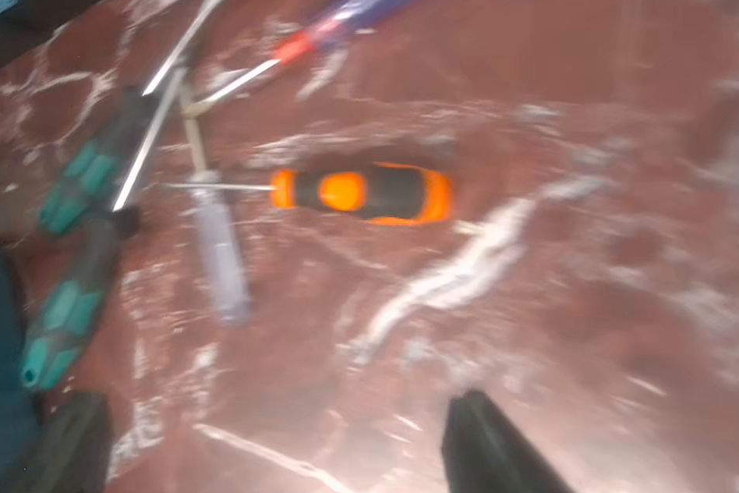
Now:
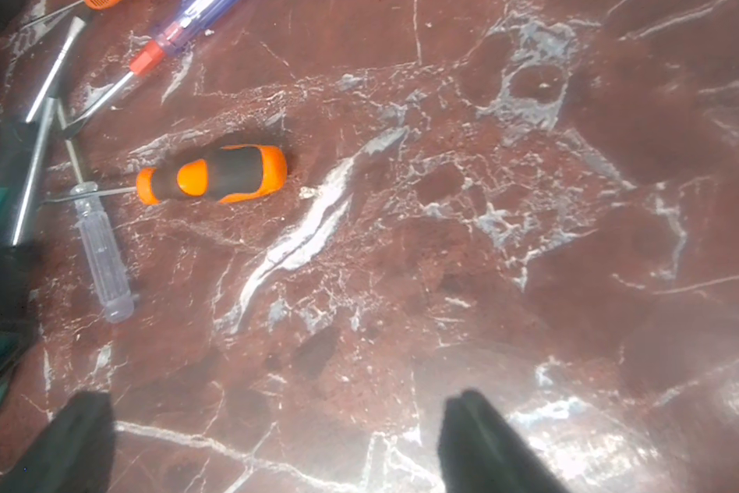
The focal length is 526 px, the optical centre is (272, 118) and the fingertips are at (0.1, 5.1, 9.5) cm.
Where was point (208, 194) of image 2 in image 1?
[357, 211]
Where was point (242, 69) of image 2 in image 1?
[401, 77]
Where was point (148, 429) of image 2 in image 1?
[248, 444]
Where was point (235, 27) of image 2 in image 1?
[399, 31]
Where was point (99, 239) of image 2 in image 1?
[217, 234]
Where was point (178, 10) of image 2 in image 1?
[335, 2]
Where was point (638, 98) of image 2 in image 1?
out of view
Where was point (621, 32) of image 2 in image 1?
out of view
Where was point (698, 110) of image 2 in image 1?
out of view
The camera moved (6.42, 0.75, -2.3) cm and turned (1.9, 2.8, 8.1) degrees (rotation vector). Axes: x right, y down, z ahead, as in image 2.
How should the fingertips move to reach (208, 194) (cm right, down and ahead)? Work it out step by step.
Match in image 1: (357, 211)
Lens distortion: small
Without the rotation = (357, 211) rotated by (-1.9, -2.8, -8.1) degrees = (345, 217)
Disparity in x = 345 - 208 = 137 px
Pixels from centre = 345 - 272 = 73 px
Depth = (focal length · move right - pixels from centre · move ahead) / disparity = (526 · 6.42 - 73 · (-2.3)) / 137 = (3376.92 - (-167.9)) / 137 = 3544.82 / 137 = 25.9 cm
Right of the camera ≈ -3.2 cm
Down from the camera ≈ 3.5 cm
Offset = (right, down, depth) - fingertips = (-3.2, 3.5, 25.9) - (0.1, 5.1, 9.5) = (-3.3, -1.6, 16.4) cm
Between the fingers? no
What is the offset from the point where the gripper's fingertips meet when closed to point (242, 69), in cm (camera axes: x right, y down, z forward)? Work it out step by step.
Match in image 1: (401, 77)
Lens distortion: small
Without the rotation = (401, 77) rotated by (-1.9, -2.8, -8.1) degrees = (368, 79)
Disparity in x = 368 - 242 = 126 px
Pixels from centre = 368 - 272 = 96 px
Depth = (focal length · move right - pixels from centre · move ahead) / disparity = (526 · 6.42 - 96 · (-2.3)) / 126 = (3376.92 - (-220.8)) / 126 = 3597.72 / 126 = 28.6 cm
Right of the camera ≈ -1.7 cm
Down from the camera ≈ -2.5 cm
Offset = (right, down, depth) - fingertips = (-1.7, -2.5, 28.6) - (0.1, 5.1, 9.5) = (-1.8, -7.6, 19.1) cm
Between the fingers? no
